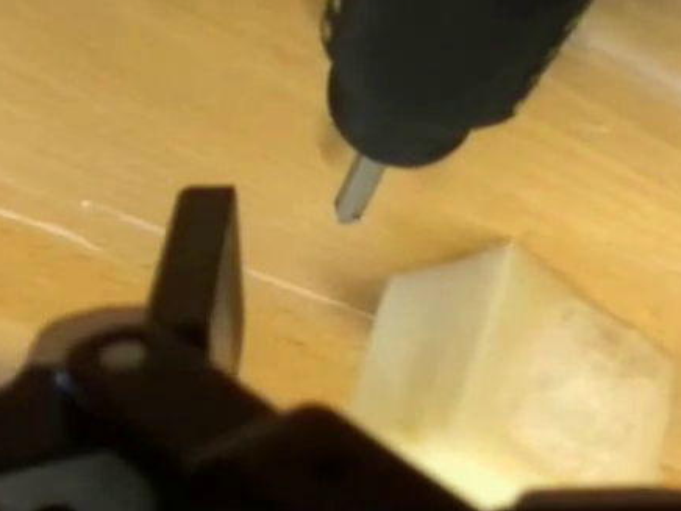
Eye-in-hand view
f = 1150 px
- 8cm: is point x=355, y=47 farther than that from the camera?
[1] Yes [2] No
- 1
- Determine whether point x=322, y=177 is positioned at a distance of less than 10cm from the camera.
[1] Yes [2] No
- 2
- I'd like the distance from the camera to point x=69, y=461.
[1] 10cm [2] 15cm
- 1
